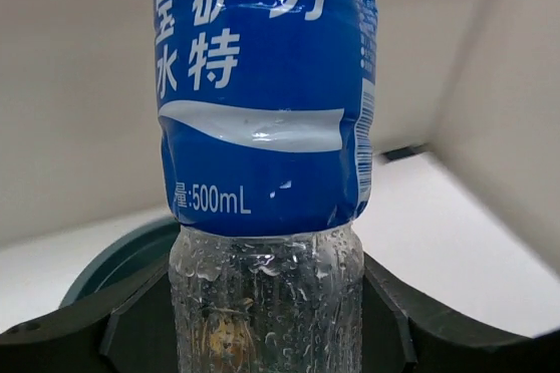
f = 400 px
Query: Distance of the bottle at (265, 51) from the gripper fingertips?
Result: It measures 0.082 metres.
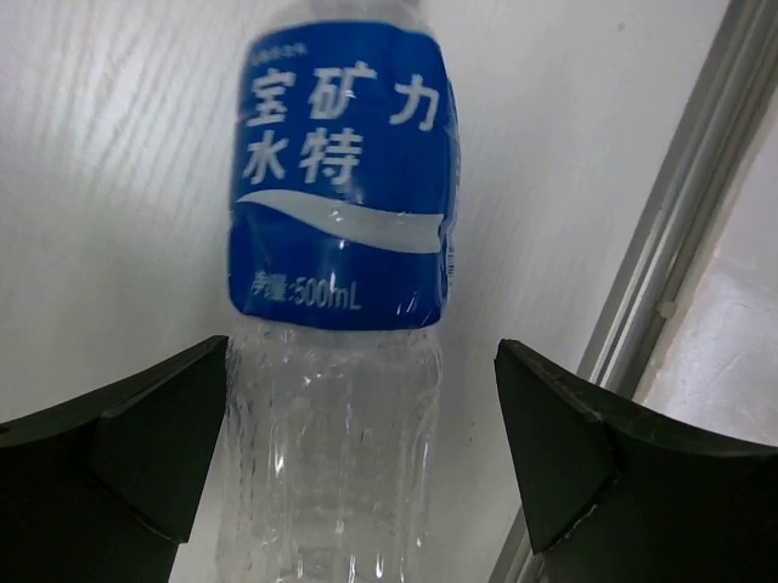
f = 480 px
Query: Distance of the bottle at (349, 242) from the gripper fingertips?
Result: It measures 0.053 metres.
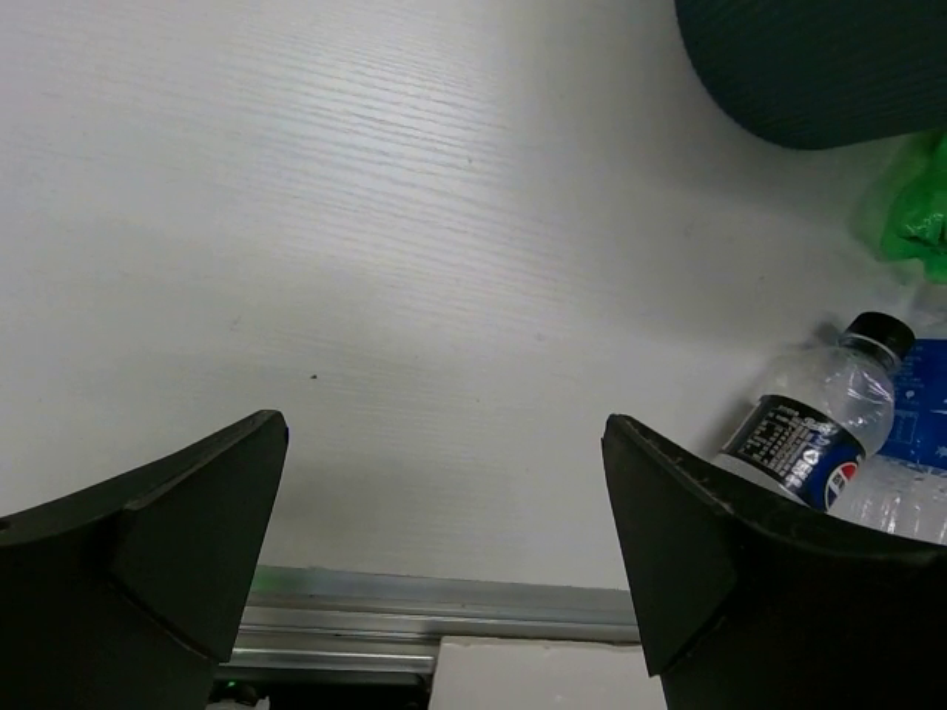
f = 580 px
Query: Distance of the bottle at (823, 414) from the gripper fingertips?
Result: It measures 0.222 metres.
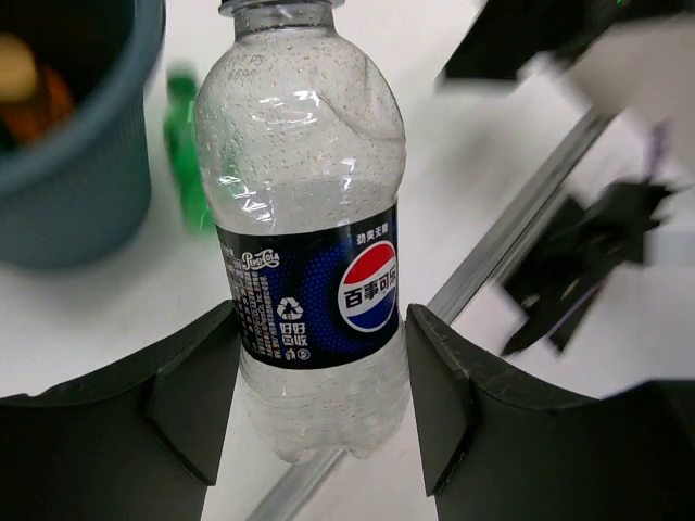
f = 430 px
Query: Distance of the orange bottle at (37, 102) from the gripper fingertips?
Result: It measures 0.299 metres.
